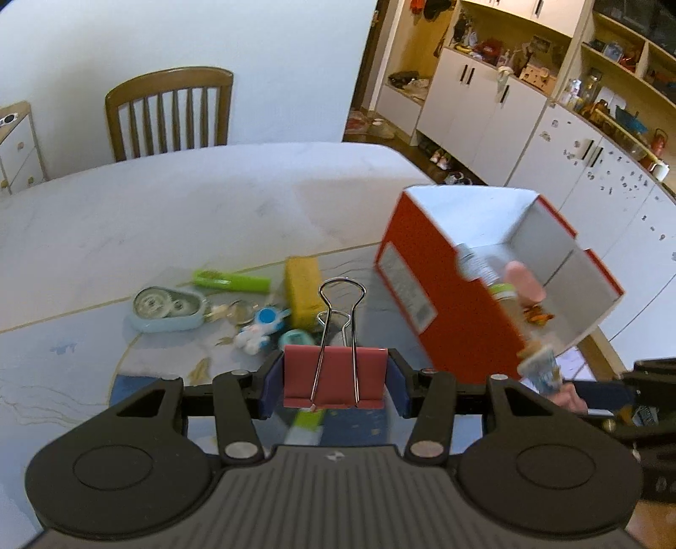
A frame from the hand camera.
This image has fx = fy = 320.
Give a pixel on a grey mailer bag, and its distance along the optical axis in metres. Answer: no grey mailer bag visible
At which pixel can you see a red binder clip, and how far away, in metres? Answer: (334, 378), 0.131 metres
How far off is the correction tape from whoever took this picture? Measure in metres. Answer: 0.265 metres
